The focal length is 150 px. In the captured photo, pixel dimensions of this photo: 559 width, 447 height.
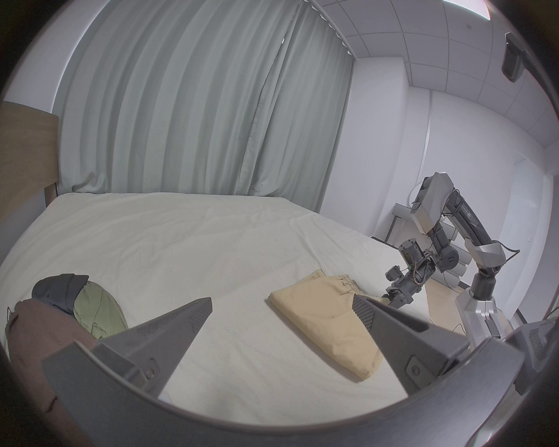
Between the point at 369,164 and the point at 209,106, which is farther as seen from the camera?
the point at 369,164

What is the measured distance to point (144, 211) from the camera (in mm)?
545

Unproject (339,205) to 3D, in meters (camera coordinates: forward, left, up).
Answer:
(2.099, -0.864, 0.273)

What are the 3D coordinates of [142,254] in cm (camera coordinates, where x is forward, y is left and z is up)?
(31.9, 37.4, -8.3)

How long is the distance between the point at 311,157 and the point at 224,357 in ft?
6.355

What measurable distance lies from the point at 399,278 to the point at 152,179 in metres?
1.340

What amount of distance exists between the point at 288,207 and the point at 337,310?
1.091 m

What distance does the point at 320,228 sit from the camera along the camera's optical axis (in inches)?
36.93

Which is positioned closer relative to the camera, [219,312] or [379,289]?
[219,312]

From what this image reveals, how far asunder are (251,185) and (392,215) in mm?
2206

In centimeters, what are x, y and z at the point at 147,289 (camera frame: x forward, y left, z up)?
(23.8, 27.8, -13.9)

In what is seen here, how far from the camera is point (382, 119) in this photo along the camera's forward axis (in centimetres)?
150.5

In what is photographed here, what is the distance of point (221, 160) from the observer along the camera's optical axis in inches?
44.27

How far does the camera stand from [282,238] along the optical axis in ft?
2.206

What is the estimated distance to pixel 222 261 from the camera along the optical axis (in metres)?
0.410

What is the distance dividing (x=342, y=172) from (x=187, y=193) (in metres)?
1.934

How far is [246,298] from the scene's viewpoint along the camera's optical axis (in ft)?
1.028

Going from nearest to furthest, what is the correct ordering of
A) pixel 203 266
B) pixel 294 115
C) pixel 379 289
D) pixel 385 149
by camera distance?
1. pixel 203 266
2. pixel 379 289
3. pixel 294 115
4. pixel 385 149

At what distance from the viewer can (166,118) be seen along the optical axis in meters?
0.703

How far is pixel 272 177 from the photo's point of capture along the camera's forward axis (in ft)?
4.931

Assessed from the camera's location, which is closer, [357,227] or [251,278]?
[251,278]

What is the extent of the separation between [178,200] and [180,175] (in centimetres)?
27.0

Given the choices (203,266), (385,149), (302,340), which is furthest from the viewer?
(385,149)
